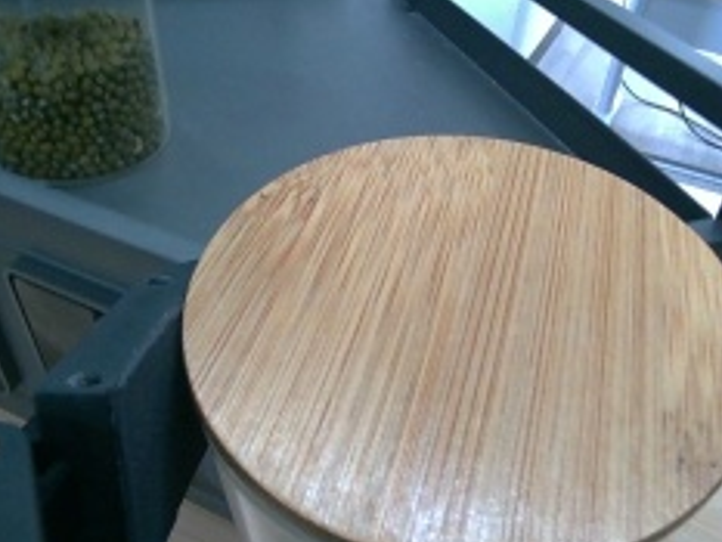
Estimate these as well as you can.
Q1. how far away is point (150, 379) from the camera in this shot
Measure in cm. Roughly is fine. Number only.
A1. 7

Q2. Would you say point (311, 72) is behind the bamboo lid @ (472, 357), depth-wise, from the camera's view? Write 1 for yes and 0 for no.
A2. 1

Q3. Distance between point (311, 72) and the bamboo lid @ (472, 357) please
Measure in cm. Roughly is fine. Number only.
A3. 24

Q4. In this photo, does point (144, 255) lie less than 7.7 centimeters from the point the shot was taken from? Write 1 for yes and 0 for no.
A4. 0

